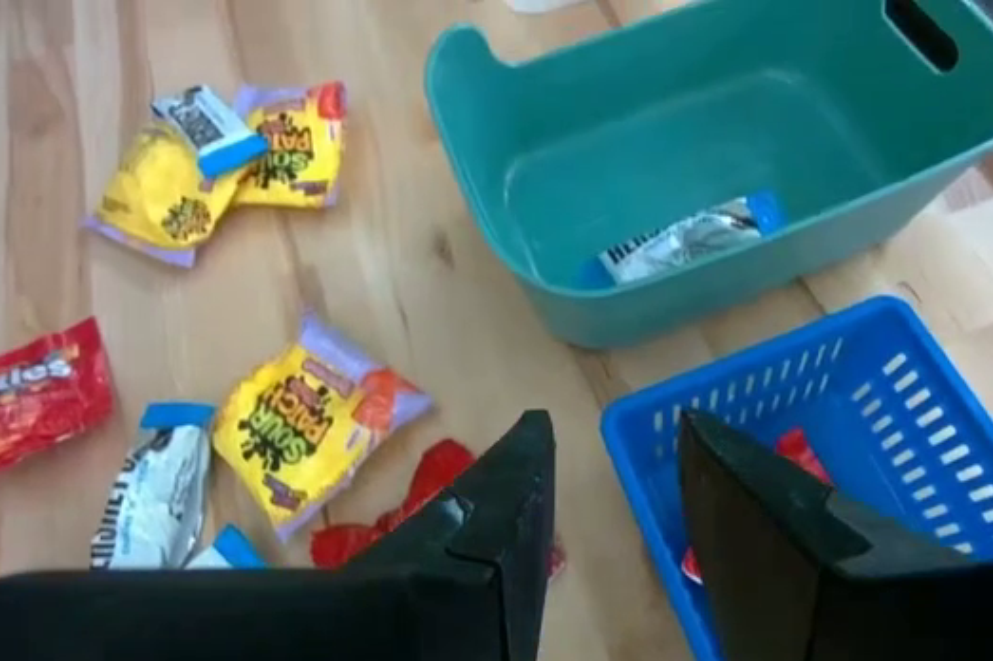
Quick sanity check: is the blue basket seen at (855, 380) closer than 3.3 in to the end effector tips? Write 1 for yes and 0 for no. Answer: 0
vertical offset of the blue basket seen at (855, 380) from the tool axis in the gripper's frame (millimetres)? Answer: The TCP, moving up or down in gripper coordinates to center on the blue basket seen at (855, 380), needs to go 43 mm down.
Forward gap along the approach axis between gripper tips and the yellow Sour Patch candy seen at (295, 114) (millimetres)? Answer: The yellow Sour Patch candy seen at (295, 114): 244 mm.
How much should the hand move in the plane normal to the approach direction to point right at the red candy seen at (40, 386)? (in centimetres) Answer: Aligning the claw with the red candy seen at (40, 386) in the gripper's frame takes 24.8 cm to the left and 5.9 cm down.
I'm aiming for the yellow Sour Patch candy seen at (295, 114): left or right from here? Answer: Left for the yellow Sour Patch candy seen at (295, 114).
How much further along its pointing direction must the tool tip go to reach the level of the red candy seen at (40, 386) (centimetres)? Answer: 15.2 cm ahead.
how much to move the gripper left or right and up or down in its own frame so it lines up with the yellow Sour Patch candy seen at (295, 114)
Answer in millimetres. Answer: To line the gripper up with the yellow Sour Patch candy seen at (295, 114) in its own frame, it should move 156 mm to the left and 53 mm up.
